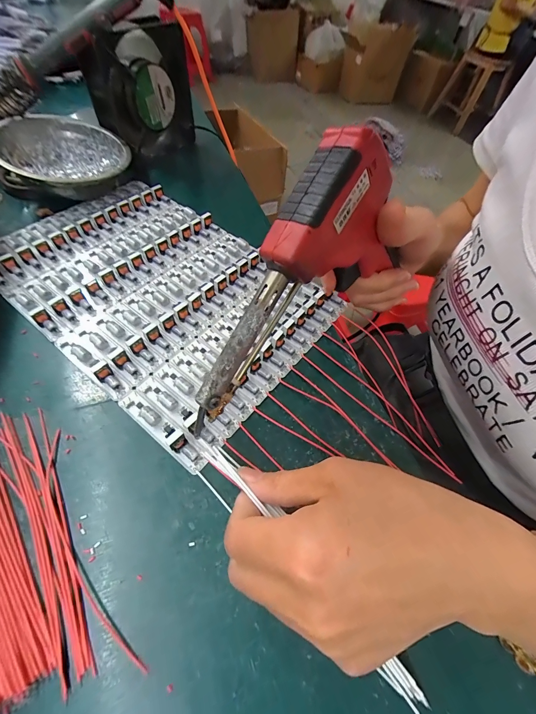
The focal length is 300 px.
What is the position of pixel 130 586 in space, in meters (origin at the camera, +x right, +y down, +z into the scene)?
(-0.070, 0.117, 0.154)

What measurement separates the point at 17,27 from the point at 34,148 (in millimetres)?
393

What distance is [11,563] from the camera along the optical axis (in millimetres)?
151

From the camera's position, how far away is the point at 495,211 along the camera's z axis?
217 mm

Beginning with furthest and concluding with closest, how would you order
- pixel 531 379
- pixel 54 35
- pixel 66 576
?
pixel 54 35
pixel 531 379
pixel 66 576

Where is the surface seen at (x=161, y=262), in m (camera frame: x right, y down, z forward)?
(-0.099, -0.088, 0.280)

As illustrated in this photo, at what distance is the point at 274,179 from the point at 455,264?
3.127 feet

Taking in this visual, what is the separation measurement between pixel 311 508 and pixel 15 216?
15.82 inches

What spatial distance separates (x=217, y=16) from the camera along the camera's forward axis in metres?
1.518

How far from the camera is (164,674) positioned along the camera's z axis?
0.449ft

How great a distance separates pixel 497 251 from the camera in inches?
8.21

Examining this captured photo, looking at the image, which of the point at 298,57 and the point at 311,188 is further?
the point at 298,57

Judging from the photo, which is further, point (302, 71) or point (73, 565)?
point (302, 71)

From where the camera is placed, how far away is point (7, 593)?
14.3 cm

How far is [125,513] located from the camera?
0.172 m

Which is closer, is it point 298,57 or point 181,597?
point 181,597

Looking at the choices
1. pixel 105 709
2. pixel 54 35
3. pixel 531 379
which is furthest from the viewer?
pixel 54 35

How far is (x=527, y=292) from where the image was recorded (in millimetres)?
187

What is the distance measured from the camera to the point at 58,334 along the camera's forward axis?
0.233m

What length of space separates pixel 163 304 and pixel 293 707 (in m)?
0.254

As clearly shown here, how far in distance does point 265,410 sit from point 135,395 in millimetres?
91

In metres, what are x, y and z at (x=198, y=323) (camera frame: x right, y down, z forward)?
(-0.057, -0.027, 0.247)

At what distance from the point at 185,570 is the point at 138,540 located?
1.21 inches
